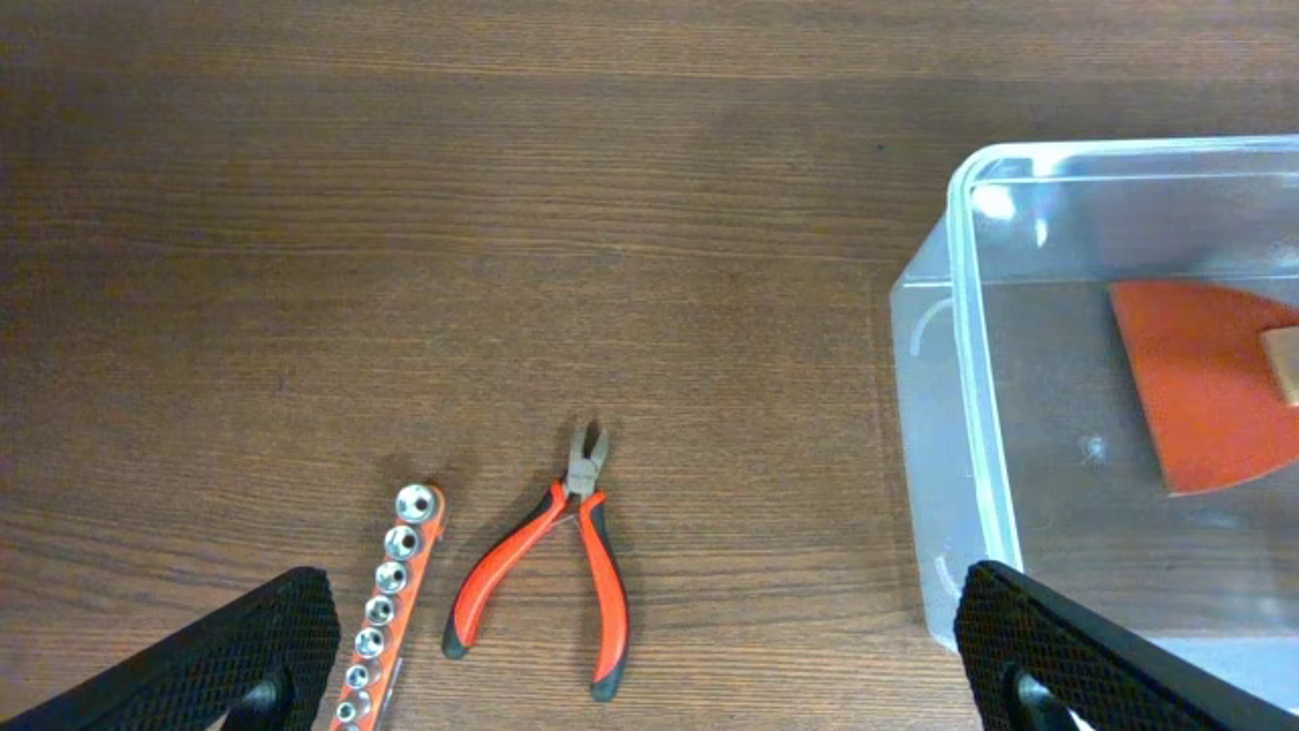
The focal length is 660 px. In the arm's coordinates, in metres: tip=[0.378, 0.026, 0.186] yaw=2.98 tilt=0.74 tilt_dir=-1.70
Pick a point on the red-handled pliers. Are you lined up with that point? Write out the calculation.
Red-handled pliers: pixel (575, 486)
Spot straight below the gripper: (658, 574)
Gap right in the image ≈ -0.035 m
Gap up in the image ≈ 0.036 m
Image right, in the arm's axes = (cos(yaw), sin(yaw)) = (cos(2.98), sin(2.98)) = (-0.987, 0.161)
Image up, in the arm's axes = (-sin(yaw), cos(yaw)) = (-0.161, -0.987)
Move = gap right × image right + gap up × image up = -0.035 × (-0.987, 0.161) + 0.036 × (-0.161, -0.987) = (0.029, -0.041) m
Target = tip + move = (0.378, 0.026) + (0.029, -0.041) = (0.407, -0.015) m
Length of the move = √(0.029² + (-0.041)²) = 0.050 m
Lined up (within 0.02 m)? 0.050 ≥ 0.02, so no
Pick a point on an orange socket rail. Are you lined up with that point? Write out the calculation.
Orange socket rail: pixel (413, 537)
Spot straight below the gripper: (658, 574)
Gap right in the image ≈ -0.101 m
Gap up in the image ≈ 0.013 m
Image right, in the arm's axes = (cos(yaw), sin(yaw)) = (cos(2.98), sin(2.98)) = (-0.987, 0.161)
Image up, in the arm's axes = (-sin(yaw), cos(yaw)) = (-0.161, -0.987)
Move = gap right × image right + gap up × image up = -0.101 × (-0.987, 0.161) + 0.013 × (-0.161, -0.987) = (0.098, -0.029) m
Target = tip + move = (0.378, 0.026) + (0.098, -0.029) = (0.476, -0.003) m
Length of the move = √(0.098² + (-0.029)²) = 0.102 m
Lined up (within 0.02 m)? 0.102 ≥ 0.02, so no
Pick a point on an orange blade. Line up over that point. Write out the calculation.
Orange blade: pixel (1192, 323)
Spot straight below the gripper: (658, 574)
Gap right in the image ≈ 0.239 m
Gap up in the image ≈ 0.110 m
Image right, in the arm's axes = (cos(yaw), sin(yaw)) = (cos(2.98), sin(2.98)) = (-0.987, 0.161)
Image up, in the arm's axes = (-sin(yaw), cos(yaw)) = (-0.161, -0.987)
Move = gap right × image right + gap up × image up = 0.239 × (-0.987, 0.161) + 0.110 × (-0.161, -0.987) = (-0.254, -0.070) m
Target = tip + move = (0.378, 0.026) + (-0.254, -0.070) = (0.124, -0.044) m
Length of the move = √((-0.254)² + (-0.070)²) = 0.263 m
Lined up already (within 0.02 m)? 0.263 ≥ 0.02, so no
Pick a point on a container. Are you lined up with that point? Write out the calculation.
Container: pixel (1076, 214)
Spot straight below the gripper: (658, 574)
Gap right in the image ≈ 0.163 m
Gap up in the image ≈ 0.137 m
Image right, in the arm's axes = (cos(yaw), sin(yaw)) = (cos(2.98), sin(2.98)) = (-0.987, 0.161)
Image up, in the arm's axes = (-sin(yaw), cos(yaw)) = (-0.161, -0.987)
Move = gap right × image right + gap up × image up = 0.163 × (-0.987, 0.161) + 0.137 × (-0.161, -0.987) = (-0.183, -0.109) m
Target = tip + move = (0.378, 0.026) + (-0.183, -0.109) = (0.195, -0.083) m
Length of the move = √((-0.183)² + (-0.109)²) = 0.213 m
Lined up (within 0.02 m)? 0.213 ≥ 0.02, so no
